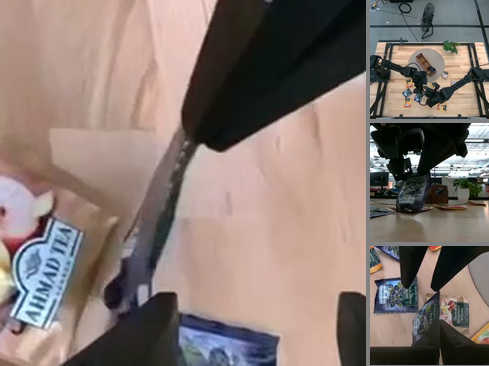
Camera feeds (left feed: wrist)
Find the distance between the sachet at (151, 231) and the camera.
12.2 cm.
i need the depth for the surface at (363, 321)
8.8 cm.
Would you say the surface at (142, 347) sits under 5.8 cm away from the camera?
No.
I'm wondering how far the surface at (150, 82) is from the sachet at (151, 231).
9.4 cm.
